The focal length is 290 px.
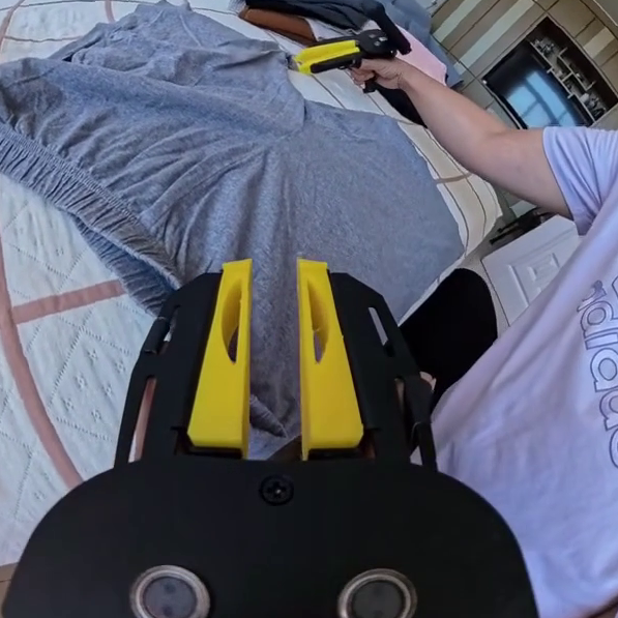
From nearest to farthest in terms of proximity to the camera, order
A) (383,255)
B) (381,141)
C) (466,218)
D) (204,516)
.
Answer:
1. (204,516)
2. (383,255)
3. (381,141)
4. (466,218)

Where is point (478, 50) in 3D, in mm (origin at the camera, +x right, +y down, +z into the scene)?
(2412, -3180, 2481)

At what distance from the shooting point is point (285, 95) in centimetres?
38.0

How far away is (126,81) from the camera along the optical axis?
19.9 centimetres

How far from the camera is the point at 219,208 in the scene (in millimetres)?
247

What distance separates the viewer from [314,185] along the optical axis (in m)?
0.34

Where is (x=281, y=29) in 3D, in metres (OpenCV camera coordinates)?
(-0.042, -0.697, 0.514)

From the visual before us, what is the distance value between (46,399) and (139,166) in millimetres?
200

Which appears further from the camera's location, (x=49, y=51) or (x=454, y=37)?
(x=454, y=37)

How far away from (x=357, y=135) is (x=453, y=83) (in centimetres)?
366.8

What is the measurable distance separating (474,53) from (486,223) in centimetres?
386.4

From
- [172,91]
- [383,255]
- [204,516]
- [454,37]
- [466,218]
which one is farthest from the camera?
[454,37]

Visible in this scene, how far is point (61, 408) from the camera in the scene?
0.14m

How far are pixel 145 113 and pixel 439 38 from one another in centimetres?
464.5

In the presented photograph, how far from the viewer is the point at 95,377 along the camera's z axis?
16.0 cm

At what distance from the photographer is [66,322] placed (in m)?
0.15

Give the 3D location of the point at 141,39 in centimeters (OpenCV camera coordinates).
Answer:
(-24.0, -40.1, 26.3)

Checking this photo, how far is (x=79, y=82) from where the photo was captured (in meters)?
0.17

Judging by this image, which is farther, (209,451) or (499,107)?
(499,107)

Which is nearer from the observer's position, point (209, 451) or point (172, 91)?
point (209, 451)

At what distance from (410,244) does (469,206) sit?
0.42 m

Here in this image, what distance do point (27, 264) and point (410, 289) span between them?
430 mm

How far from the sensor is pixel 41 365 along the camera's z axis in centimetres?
13.7
